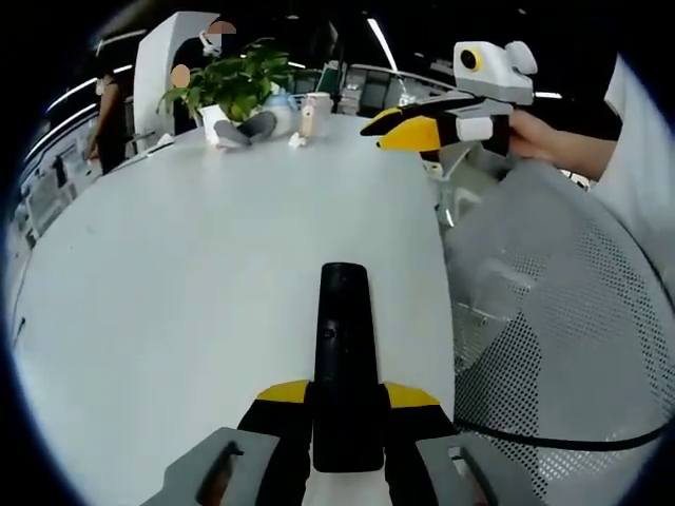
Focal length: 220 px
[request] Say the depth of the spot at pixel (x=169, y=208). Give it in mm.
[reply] 239 mm
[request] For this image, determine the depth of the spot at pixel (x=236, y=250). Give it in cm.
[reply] 19.9 cm
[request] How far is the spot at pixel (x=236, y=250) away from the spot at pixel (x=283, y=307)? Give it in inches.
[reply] 3.4 in
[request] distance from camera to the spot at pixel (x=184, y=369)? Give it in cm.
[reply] 11.2 cm
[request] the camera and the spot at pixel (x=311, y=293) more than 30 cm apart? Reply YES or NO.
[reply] NO
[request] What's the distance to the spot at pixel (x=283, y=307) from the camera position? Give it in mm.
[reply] 164 mm
